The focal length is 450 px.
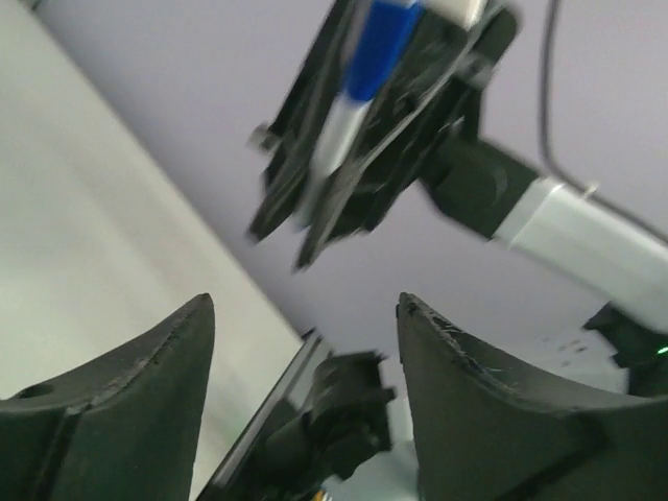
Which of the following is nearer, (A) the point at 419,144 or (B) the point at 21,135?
(A) the point at 419,144

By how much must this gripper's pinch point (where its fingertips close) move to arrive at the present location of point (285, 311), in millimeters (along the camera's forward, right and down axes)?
(592, -72, 83)

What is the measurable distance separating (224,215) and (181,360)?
2.103 feet

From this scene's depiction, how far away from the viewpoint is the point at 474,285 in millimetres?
687

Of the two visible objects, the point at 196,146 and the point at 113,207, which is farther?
the point at 196,146

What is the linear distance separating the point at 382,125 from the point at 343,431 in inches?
11.07

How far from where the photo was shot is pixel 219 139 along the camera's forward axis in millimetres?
707

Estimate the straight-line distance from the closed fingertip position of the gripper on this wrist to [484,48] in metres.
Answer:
0.200

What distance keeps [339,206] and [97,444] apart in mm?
113

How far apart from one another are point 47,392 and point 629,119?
72.5 cm

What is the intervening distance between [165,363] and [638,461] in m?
0.084

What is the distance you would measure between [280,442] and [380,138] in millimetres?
335

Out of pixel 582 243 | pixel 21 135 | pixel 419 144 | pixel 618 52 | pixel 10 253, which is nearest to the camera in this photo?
pixel 419 144

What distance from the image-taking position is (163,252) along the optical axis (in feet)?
1.779

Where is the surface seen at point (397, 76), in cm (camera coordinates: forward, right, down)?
(18.2, 2.5, -7.0)

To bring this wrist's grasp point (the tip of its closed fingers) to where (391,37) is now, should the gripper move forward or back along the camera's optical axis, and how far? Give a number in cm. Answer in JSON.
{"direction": "back", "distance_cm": 3.8}

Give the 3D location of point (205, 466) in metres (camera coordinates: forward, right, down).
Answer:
(0.380, -0.112, 0.186)

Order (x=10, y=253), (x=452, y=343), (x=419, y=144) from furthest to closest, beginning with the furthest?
(x=10, y=253) > (x=419, y=144) > (x=452, y=343)

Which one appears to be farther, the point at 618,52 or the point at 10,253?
the point at 618,52

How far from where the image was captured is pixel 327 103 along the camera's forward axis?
0.557 ft

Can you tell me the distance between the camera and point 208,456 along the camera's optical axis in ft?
1.277

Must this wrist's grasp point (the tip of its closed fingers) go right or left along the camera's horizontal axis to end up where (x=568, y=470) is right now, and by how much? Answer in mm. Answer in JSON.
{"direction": "right", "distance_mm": 39}

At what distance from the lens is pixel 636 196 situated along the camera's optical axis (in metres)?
0.627

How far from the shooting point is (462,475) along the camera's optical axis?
0.089m

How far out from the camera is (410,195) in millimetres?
679

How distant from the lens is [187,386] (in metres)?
0.113

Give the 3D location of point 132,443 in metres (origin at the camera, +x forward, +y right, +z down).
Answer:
(0.079, -0.037, 0.035)
